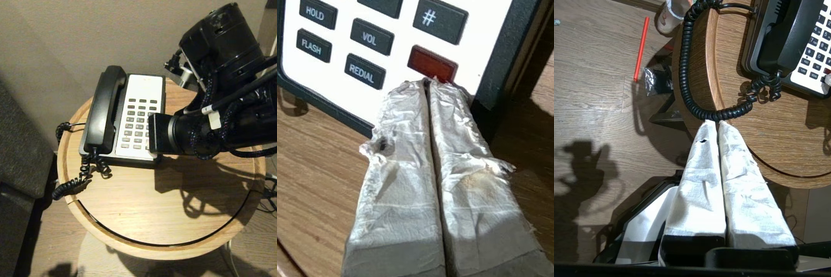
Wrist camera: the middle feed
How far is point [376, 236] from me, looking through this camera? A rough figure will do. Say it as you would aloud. eight centimetres
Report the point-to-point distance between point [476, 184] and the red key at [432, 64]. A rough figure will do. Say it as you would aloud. four centimetres
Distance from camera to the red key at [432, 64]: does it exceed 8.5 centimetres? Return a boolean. true
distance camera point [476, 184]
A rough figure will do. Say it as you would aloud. nine centimetres
